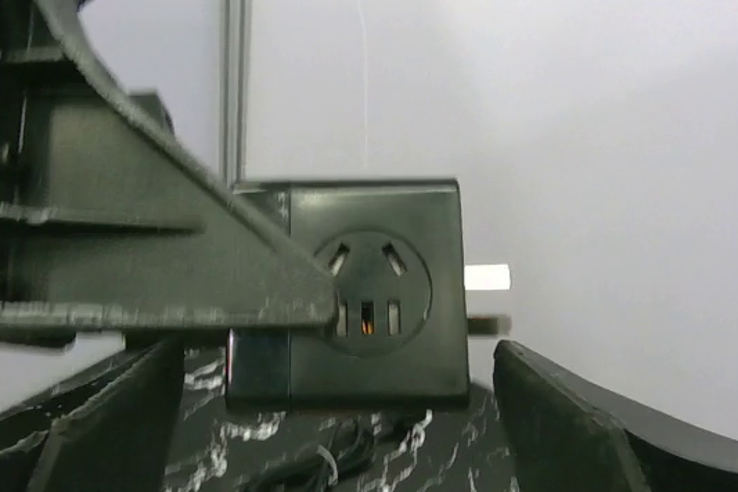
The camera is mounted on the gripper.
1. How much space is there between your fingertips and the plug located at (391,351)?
I estimate 2.6 cm.
